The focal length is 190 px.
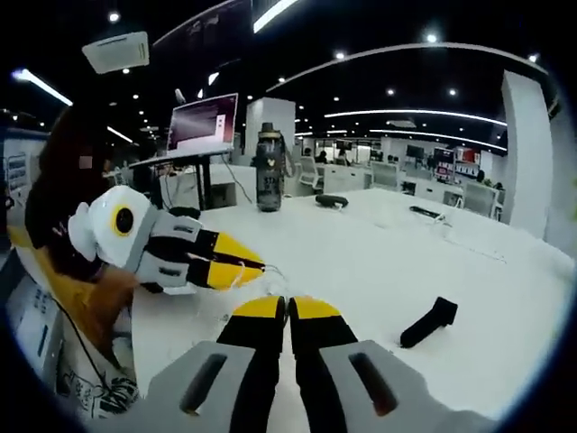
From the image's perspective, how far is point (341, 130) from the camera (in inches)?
203.75

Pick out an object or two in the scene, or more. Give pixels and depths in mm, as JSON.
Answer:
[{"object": "broad white desktop", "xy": [388, 262], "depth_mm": 279}, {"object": "black Velcro strap", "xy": [429, 322], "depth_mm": 117}]

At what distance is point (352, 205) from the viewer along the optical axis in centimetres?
65.6

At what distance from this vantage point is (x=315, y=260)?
0.289 meters

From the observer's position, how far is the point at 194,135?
69.9 cm

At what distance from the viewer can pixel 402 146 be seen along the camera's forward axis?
15.096ft

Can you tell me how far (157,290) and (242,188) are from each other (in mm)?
2015

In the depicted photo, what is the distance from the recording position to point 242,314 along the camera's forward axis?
0.083 meters

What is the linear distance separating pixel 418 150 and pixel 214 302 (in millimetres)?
5825

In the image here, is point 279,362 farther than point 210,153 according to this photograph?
No

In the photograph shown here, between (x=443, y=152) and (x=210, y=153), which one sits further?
(x=443, y=152)

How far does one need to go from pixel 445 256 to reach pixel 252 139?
4901mm

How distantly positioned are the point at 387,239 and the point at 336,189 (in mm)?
2696

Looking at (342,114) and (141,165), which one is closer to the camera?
(141,165)

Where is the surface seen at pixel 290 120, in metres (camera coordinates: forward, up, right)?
(4.611, 2.503, 0.088)

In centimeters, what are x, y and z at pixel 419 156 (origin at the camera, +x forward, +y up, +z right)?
(417.9, 162.3, 367.1)

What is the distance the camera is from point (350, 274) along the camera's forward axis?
24.9 centimetres

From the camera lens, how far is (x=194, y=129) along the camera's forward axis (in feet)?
2.286
